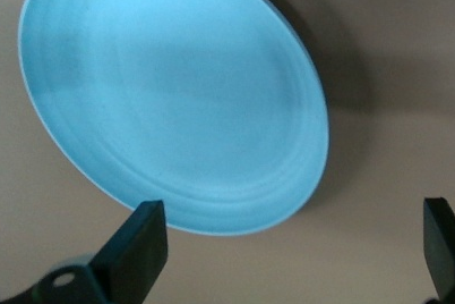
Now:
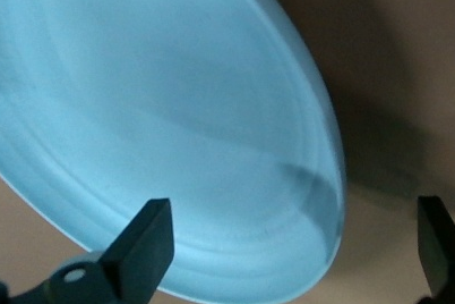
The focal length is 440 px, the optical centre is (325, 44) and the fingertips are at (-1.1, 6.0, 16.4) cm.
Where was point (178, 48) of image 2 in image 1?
[210, 51]
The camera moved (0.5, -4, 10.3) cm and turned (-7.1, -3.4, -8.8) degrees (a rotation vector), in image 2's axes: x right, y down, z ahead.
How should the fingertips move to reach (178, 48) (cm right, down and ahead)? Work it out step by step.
Match in image 1: (210, 51)
Lens distortion: small
Corrected for the turn = (210, 51) rotated by (7.1, 3.4, 8.8) degrees = (241, -19)
Parallax in y = -19 - 48 = -67 px
Pixels from centre = -19 - 44 = -63 px
Depth = (focal length * move down - pixels from centre * move ahead) / parallax = (440 * (-4) - (-63) * 10.3) / (-67) = (-1760 - (-648.9)) / (-67) = -1111.1 / (-67) = 16.6 cm
Right of the camera = (x - centre x) * depth / focal length = (178 - 325) * 16.6 / 440 = -5.5 cm
Down from the camera = (y - centre y) * depth / focal length = (48 - 44) * 16.6 / 440 = 0.2 cm
From the fingertips = (right, down, depth) - fingertips = (-5.5, 0.2, 16.6) - (-1.1, 6.0, 16.4) = (-4.4, -5.8, 0.2) cm
Would closing now pinch that exact spot? no
